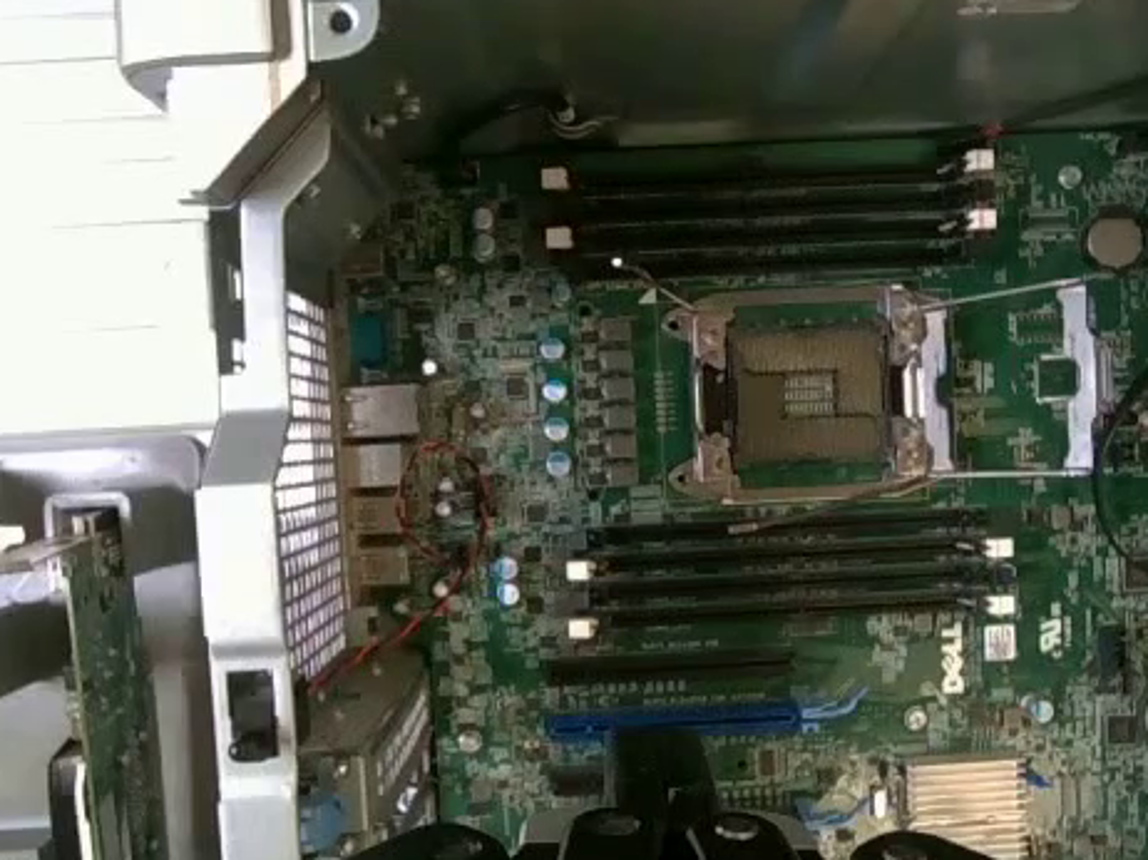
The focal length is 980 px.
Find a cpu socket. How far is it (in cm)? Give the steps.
Location: (813, 384)
Edge pixels: (690, 400), (934, 389)
Size in the image = sqrt((934 - 690)**2 + (400 - 389)**2) = 244 px
Real size ~ 8.8 cm
Distance from the camera = focal length * real size / size in the image = 980 * 8.8 / 244 = 35.3 cm
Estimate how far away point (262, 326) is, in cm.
22.0
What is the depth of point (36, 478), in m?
0.37
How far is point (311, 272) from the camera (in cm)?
28.8
